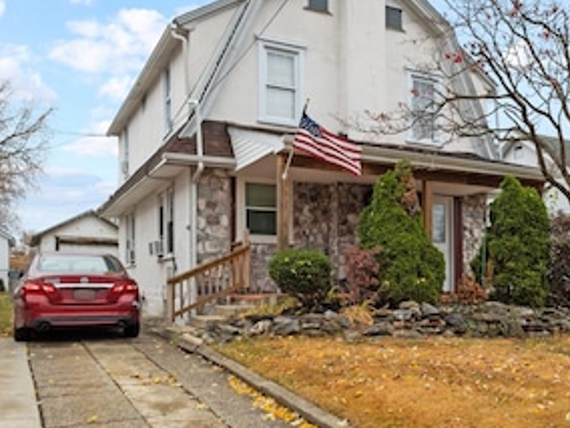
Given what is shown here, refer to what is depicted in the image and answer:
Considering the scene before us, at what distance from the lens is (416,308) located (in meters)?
11.2

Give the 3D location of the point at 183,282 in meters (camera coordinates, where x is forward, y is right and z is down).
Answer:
(14.15, -1.76, 1.20)

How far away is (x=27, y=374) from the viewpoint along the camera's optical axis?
901cm

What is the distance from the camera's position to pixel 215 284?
12.9 metres

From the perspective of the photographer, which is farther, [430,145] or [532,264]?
[430,145]

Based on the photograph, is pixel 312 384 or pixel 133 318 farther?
pixel 133 318

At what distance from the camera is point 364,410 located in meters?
6.39

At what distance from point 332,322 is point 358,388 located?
11.6 feet

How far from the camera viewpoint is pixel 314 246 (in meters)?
14.8

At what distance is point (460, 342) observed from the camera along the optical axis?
1043 cm

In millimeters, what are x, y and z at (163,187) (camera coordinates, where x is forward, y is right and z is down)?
(16570, -2501, -571)

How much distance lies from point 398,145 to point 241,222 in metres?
3.65

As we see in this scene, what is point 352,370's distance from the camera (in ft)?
25.7

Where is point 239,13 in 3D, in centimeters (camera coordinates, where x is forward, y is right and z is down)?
(1478, -85, -387)

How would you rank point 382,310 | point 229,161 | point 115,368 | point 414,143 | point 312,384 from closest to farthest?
1. point 312,384
2. point 115,368
3. point 382,310
4. point 229,161
5. point 414,143

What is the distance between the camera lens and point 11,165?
4476 centimetres

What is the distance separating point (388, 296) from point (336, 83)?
5782mm

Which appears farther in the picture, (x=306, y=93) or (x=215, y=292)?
(x=306, y=93)

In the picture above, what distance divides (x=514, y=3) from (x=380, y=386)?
5493 millimetres

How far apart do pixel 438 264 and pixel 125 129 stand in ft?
42.7

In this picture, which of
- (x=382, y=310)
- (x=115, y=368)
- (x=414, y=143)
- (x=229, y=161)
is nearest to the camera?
(x=115, y=368)

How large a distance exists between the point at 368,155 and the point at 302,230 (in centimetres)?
239

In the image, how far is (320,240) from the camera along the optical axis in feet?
48.5
